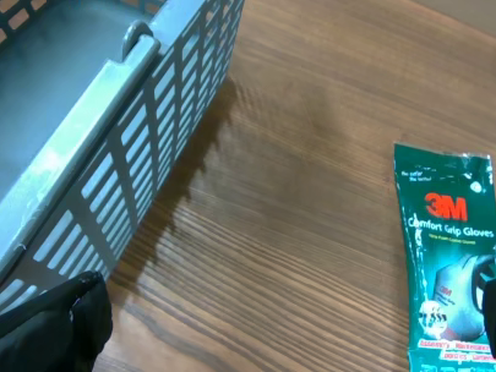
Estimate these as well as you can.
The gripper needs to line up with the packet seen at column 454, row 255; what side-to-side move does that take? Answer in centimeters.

17.3 right

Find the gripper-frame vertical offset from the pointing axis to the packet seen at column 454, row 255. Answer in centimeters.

23.2 down

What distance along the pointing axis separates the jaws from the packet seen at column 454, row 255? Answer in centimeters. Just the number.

28.4

